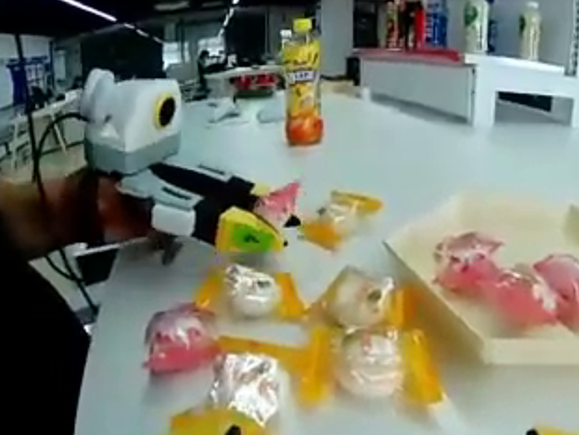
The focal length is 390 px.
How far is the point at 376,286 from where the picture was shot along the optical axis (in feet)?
0.733

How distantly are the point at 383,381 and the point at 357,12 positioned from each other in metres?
6.612

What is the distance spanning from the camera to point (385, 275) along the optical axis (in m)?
0.277

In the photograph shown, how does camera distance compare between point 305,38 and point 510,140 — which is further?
point 510,140

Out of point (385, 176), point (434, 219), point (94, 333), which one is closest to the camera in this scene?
point (94, 333)

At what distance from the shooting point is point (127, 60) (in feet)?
16.387

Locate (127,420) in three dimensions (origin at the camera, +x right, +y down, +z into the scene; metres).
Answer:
(-0.090, 0.101, 0.174)

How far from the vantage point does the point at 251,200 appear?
0.329 meters

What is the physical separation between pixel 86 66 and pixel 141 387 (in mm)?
6021

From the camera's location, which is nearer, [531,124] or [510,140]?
[510,140]

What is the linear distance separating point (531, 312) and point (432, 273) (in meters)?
0.082

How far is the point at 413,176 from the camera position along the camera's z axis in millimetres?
479

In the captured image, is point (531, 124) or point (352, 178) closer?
point (352, 178)

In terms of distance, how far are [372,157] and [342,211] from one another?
0.259m

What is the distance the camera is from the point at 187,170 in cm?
32.4

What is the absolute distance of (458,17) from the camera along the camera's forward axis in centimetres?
93.1

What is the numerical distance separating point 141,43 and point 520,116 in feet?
17.778

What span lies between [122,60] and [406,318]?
586.8 centimetres

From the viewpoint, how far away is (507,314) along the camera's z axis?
0.192 m

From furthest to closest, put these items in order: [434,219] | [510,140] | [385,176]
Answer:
[510,140] → [385,176] → [434,219]

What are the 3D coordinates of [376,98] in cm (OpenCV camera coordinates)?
(27.2, -39.6, 123.2)

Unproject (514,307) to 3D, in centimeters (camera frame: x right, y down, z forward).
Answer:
(12.1, 4.9, 18.5)

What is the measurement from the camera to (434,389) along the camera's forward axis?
0.532 feet
